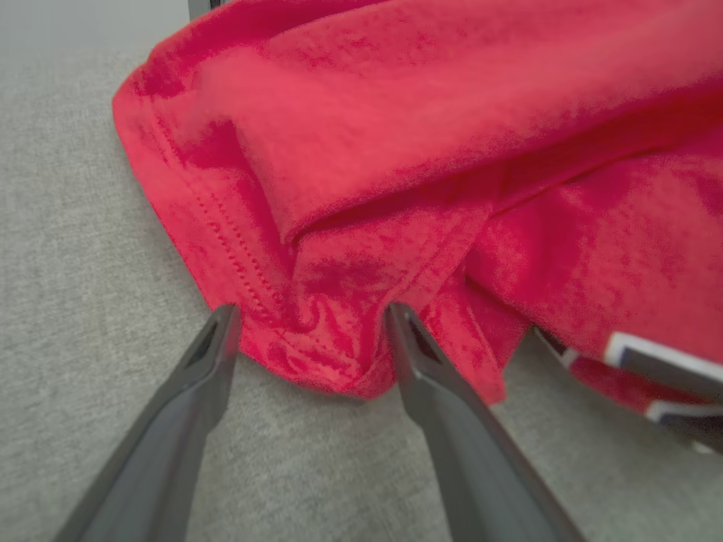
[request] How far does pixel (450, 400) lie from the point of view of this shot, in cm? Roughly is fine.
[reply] 7 cm
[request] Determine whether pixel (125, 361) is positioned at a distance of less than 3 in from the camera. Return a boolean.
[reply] false
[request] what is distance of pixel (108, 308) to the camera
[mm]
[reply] 106 mm
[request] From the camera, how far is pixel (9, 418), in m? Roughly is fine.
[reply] 0.08 m
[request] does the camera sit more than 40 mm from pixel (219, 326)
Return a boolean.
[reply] true
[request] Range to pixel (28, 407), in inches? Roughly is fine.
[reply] 3 in
